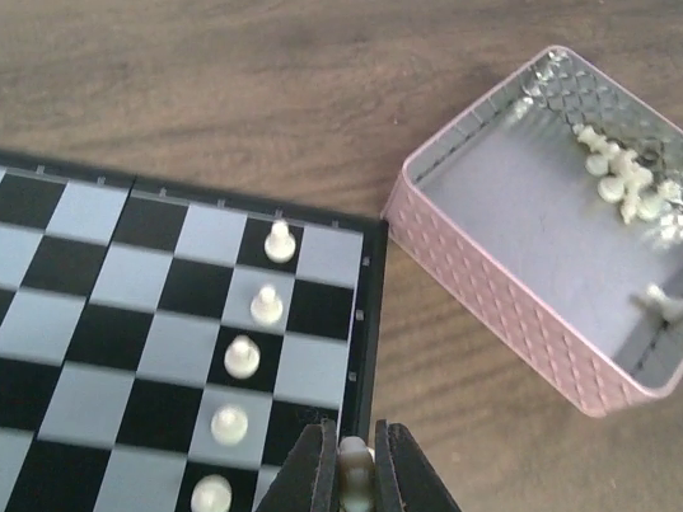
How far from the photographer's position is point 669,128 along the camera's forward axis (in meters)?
0.317

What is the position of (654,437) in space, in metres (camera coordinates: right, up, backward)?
(0.174, -0.101, -0.266)

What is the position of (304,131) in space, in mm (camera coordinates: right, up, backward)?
(-24, 81, -330)

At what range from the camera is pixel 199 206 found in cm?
27.4

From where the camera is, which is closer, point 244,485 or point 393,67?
point 244,485

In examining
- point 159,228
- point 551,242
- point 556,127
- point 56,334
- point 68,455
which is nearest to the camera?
point 68,455

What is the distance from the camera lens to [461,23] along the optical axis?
1.330 feet

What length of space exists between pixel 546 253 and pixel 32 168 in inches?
11.82

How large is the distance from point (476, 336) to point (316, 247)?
0.104m

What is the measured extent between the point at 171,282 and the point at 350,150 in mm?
145

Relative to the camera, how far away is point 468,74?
0.378 metres

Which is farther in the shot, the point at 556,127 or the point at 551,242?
the point at 556,127

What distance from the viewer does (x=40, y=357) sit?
0.225 m

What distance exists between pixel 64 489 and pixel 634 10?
557 millimetres

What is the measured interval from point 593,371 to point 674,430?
0.078 m

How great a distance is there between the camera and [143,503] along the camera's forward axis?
0.668 feet

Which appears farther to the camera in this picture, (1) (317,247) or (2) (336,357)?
(1) (317,247)

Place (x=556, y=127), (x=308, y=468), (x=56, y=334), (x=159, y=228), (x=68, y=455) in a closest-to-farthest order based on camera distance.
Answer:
(x=308, y=468)
(x=68, y=455)
(x=56, y=334)
(x=159, y=228)
(x=556, y=127)

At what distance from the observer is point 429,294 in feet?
0.946

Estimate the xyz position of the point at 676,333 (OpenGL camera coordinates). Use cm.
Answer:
(18.3, -4.2, -26.4)

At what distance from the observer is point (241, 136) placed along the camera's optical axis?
320 millimetres

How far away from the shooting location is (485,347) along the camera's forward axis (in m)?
0.277

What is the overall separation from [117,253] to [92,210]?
30mm
